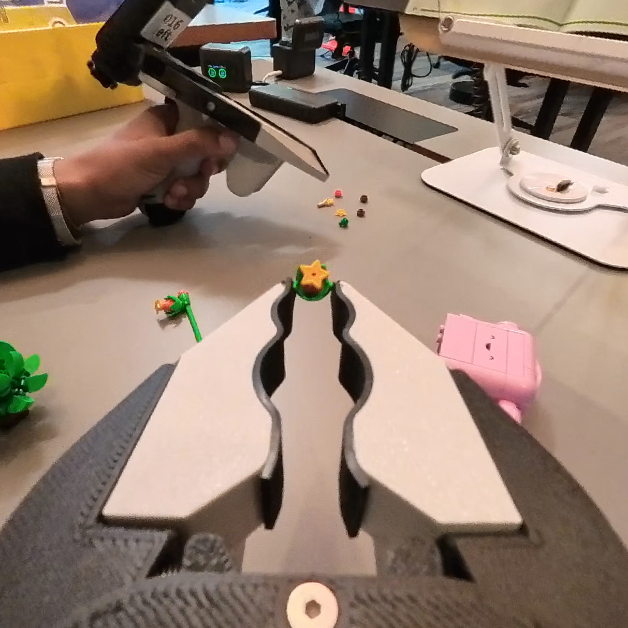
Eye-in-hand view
The orange star stud at pixel (315, 280) and the reddish bud at pixel (181, 310): which of them is farther from the lens?
Answer: The reddish bud.
Need depth of the spot at (16, 80) from the camera. Answer in mm. Roughly is fine. Spell it out.
Answer: Five hundred fifteen millimetres.
Relative to the camera, is the spot at (281, 88) nearer than the spot at (263, 243)?
Answer: No.
When you look at this picture and think about how far things are from the camera, which would you say is nearer, the spot at (223, 453) or the spot at (98, 117)?
Answer: The spot at (223, 453).
The spot at (388, 452) — depth (mm)? Roughly is fine. Spell it out.
Answer: Seventy-four millimetres.
I want to know how far the spot at (592, 99) is from the camera. Answer in mm. Roughly is fine. Spell it out.
Answer: One thousand six hundred eighty-seven millimetres.
